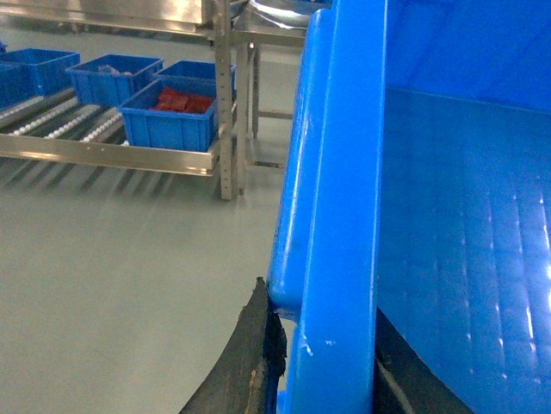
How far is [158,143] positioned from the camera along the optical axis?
1299 mm

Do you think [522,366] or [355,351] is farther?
[522,366]

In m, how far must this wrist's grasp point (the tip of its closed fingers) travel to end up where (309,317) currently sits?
0.032

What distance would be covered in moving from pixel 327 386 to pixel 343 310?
0.55 inches

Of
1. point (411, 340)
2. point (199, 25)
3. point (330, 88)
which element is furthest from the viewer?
point (199, 25)

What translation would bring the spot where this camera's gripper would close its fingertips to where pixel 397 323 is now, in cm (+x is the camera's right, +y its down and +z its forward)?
(5.6, 4.0, 9.9)

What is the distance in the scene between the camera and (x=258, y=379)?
72mm

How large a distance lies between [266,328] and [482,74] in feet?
0.915

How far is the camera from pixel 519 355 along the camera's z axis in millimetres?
225

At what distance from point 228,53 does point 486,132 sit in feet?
3.606

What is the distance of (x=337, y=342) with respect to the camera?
0.217 feet

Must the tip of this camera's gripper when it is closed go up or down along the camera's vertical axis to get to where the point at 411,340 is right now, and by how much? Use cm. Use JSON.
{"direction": "down", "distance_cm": 4.8}

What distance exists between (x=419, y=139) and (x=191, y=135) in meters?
1.116

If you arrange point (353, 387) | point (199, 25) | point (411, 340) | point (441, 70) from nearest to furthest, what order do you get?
point (353, 387), point (411, 340), point (441, 70), point (199, 25)

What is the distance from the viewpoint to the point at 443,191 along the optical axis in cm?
26.1

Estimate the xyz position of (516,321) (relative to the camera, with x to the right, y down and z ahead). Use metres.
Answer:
(0.157, 0.072, 0.233)

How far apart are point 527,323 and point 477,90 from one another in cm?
18.1

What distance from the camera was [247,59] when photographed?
128.6cm

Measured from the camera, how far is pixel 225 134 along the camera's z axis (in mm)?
1379

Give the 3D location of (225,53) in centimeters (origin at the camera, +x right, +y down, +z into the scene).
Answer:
(-19.9, -55.5, 118.9)

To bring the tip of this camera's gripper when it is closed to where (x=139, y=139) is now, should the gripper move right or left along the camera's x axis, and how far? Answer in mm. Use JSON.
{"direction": "left", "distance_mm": 549}

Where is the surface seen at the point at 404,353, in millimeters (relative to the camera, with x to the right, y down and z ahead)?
(25, 29, 72)

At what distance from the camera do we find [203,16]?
104.4 cm

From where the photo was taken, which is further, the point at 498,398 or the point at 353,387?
the point at 498,398

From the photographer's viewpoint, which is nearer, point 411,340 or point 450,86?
point 411,340

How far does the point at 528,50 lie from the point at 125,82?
5.604 feet

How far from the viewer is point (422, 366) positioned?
69 mm
